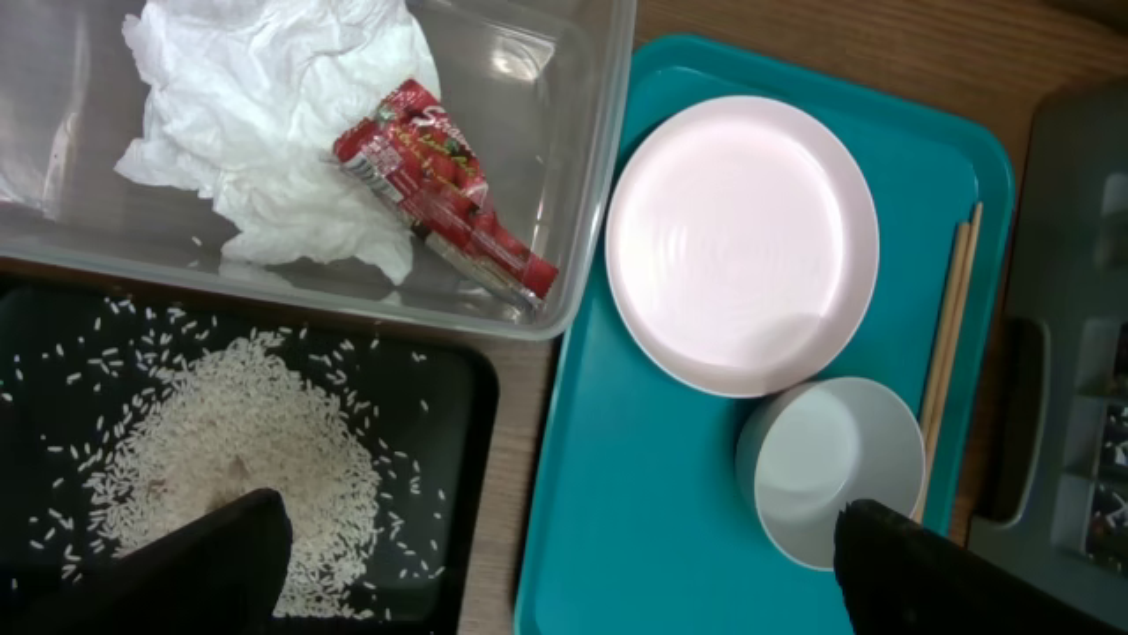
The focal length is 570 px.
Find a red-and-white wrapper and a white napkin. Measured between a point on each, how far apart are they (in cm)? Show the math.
Red-and-white wrapper: at (406, 150), depth ≈ 29.3 cm
White napkin: at (268, 71), depth ≈ 28.7 cm
Difference across the image ≈ 7.9 cm
Depth difference = 29.3 − 28.7 = 0.6 cm
Distance = √(difference across the image² + depth difference²) = √(7.9² + 0.6²) = 7.9 cm
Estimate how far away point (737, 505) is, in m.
0.388
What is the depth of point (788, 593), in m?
0.401
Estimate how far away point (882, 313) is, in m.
0.404
